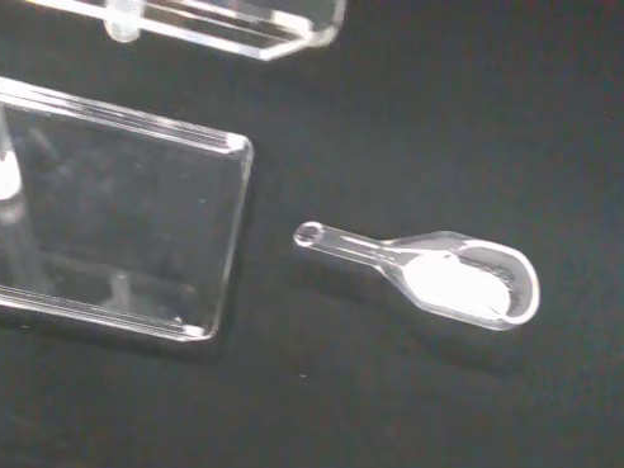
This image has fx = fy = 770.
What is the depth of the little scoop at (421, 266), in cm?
32.7
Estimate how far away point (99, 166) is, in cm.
33.5
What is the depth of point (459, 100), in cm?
37.6
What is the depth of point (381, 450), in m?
0.316
